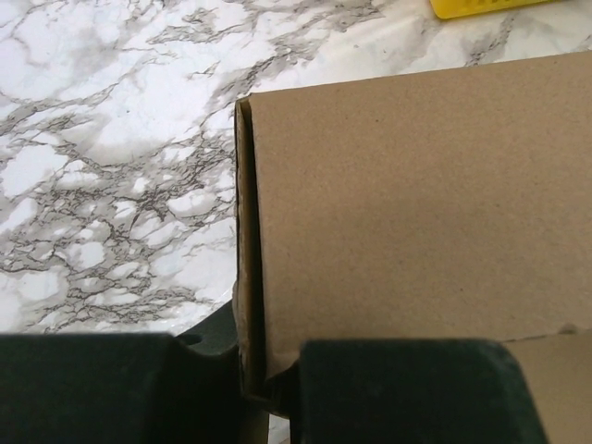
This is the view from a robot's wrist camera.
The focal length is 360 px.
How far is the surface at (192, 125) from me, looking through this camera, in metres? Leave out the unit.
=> 0.322
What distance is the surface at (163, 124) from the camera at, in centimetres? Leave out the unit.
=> 32.2
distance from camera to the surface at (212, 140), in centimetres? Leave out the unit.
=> 31.8
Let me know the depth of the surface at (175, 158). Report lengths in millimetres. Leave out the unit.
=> 314
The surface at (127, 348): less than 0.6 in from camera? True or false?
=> False
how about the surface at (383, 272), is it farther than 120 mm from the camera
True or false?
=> False
